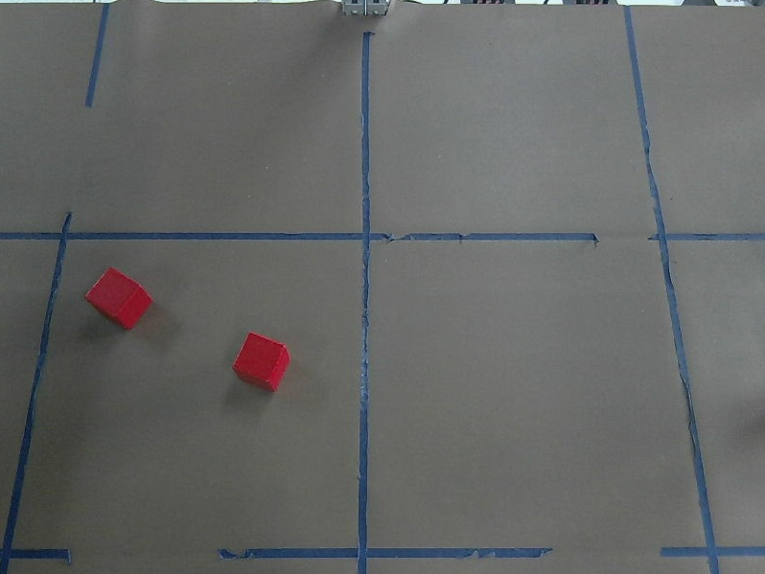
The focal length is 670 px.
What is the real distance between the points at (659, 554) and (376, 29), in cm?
81.9
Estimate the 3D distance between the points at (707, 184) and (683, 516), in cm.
45.5
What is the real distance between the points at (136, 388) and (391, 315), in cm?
32.8
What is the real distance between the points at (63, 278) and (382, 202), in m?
0.43
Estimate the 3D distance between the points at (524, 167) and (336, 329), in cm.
35.4
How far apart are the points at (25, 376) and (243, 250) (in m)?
0.31
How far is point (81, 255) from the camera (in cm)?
88.6
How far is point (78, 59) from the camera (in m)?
0.99
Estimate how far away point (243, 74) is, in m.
0.99
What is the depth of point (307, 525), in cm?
76.6
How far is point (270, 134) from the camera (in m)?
0.95
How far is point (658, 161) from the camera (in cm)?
94.2
